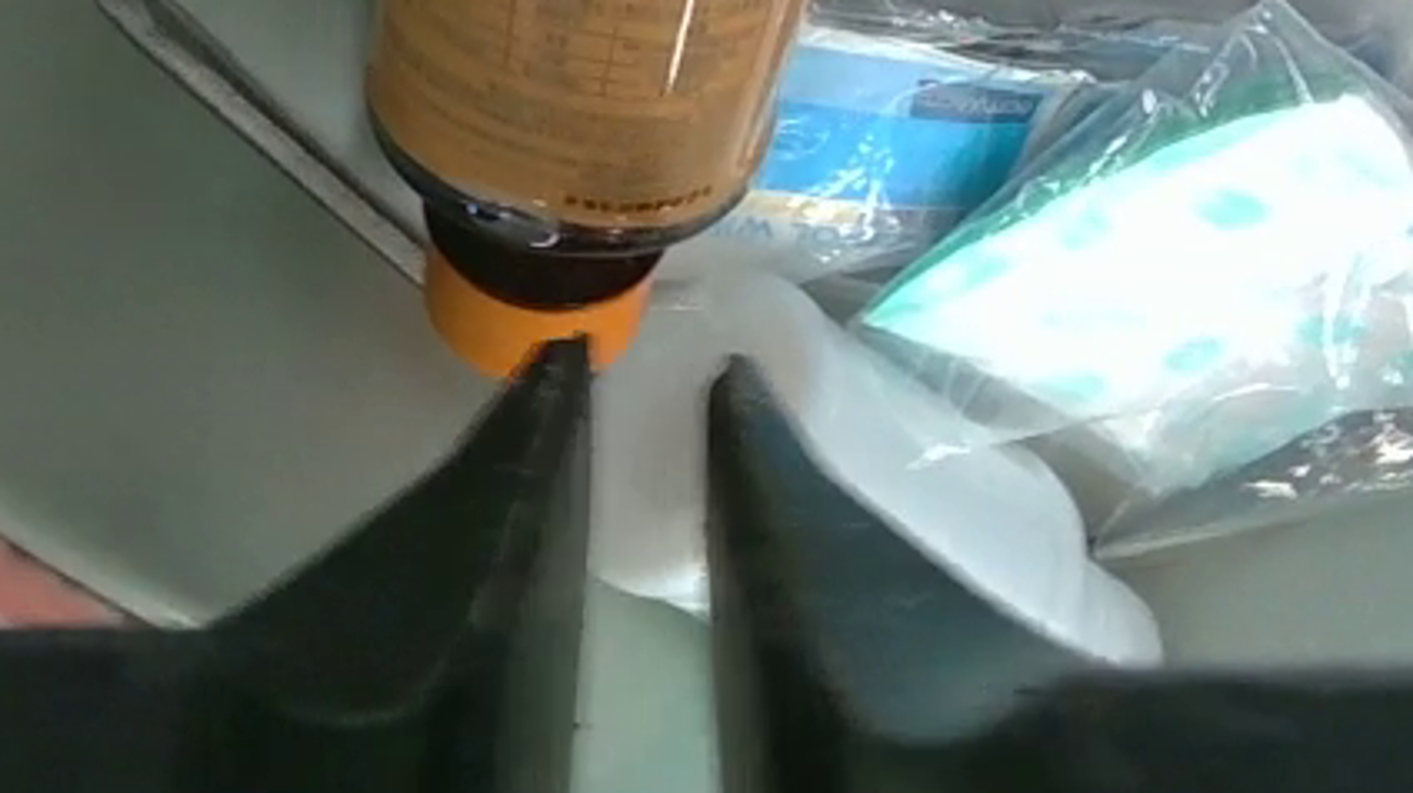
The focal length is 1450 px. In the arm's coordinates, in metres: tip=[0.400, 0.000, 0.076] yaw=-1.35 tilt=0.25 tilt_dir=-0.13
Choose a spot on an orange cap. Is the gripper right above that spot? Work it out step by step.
Orange cap: at (481, 321)
Spot straight below the gripper: (625, 301)
Error right in the image ≈ -0.016 m
Error up in the image ≈ -0.004 m
Image right, in the arm's axes = (cos(yaw), sin(yaw)) = (cos(-1.35), sin(-1.35)) = (0.219, -0.976)
Image up, in the arm's axes = (-sin(yaw), cos(yaw)) = (0.976, 0.219)
Move = error right × image right + error up × image up = -0.016 × (0.219, -0.976) + (-0.004) × (0.976, 0.219) = (-0.007, 0.015) m
Goal = tip + move = (0.400, 0.000) + (-0.007, 0.015) = (0.393, 0.015) m
Length of the move = √((-0.007)² + 0.015²) = 0.017 m
Lined up (within 0.02 m)? 0.017 < 0.02, so yes
